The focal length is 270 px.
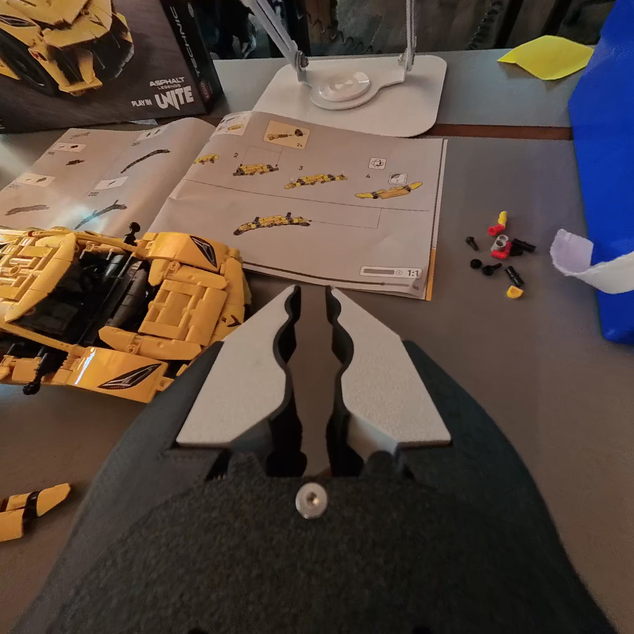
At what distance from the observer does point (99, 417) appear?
0.194 meters

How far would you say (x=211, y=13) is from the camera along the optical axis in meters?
1.725

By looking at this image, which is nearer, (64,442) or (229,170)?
(64,442)

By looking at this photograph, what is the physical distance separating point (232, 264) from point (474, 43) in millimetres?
1664

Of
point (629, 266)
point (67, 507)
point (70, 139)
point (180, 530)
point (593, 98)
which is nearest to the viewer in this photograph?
point (180, 530)

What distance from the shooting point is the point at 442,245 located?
21.6cm

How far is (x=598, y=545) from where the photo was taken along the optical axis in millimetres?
127

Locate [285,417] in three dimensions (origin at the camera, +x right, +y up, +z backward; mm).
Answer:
(-8, -27, -72)

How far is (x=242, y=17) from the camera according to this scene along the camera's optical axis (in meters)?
1.807

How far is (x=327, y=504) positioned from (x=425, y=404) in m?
0.038

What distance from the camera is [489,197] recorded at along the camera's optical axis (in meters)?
0.231

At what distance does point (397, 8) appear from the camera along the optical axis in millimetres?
2006

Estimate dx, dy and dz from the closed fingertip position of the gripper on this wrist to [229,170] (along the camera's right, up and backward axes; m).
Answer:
(-0.090, 0.137, -0.123)

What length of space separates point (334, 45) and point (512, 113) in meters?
2.291

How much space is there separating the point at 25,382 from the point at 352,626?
0.236 m

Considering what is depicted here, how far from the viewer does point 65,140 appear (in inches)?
14.87

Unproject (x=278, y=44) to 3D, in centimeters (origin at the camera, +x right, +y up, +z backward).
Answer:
(-4.4, 31.1, -30.3)

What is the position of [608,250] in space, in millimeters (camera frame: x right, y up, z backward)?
(188, 43, -172)

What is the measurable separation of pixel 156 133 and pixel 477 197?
381 mm

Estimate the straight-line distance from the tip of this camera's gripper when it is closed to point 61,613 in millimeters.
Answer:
133

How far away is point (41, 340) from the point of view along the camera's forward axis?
162 mm

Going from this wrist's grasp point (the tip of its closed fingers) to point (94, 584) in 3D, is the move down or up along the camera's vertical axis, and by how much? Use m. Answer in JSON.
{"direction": "down", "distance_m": 0.056}

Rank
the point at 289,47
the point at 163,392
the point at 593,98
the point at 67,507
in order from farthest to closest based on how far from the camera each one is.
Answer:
the point at 289,47 → the point at 593,98 → the point at 67,507 → the point at 163,392

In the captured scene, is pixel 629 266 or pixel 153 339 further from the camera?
pixel 153 339

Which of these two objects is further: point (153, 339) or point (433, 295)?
point (433, 295)

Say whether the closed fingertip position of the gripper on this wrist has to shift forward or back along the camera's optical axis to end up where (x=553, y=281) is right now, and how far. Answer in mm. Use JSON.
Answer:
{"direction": "forward", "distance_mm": 36}

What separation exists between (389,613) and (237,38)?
2.777 meters
